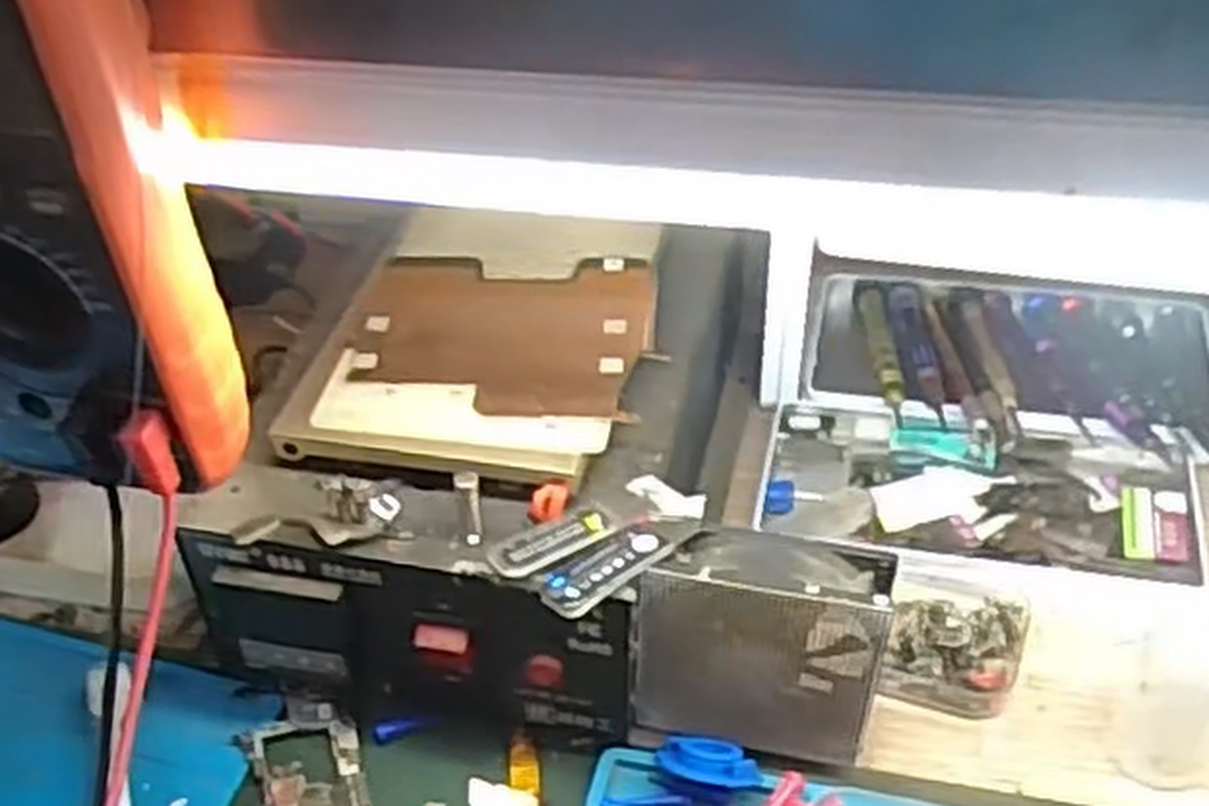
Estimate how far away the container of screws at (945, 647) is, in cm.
47.7
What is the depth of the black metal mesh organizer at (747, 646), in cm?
42.9
